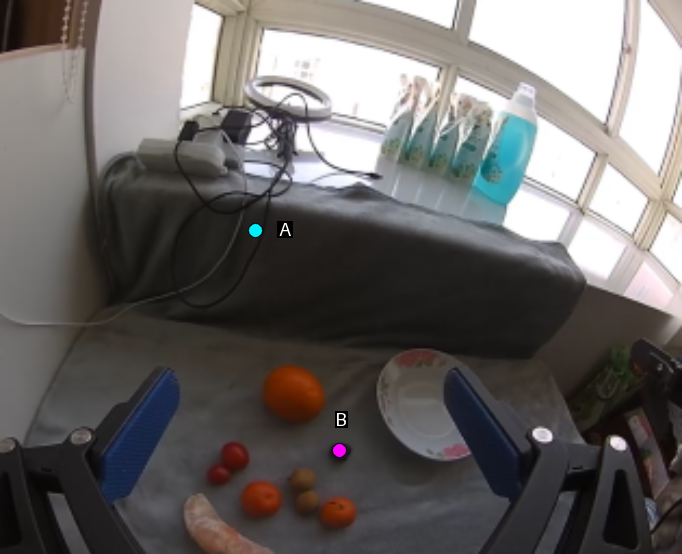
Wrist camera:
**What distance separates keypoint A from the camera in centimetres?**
39.1

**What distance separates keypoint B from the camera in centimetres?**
32.6

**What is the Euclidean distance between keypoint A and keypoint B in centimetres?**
29.2

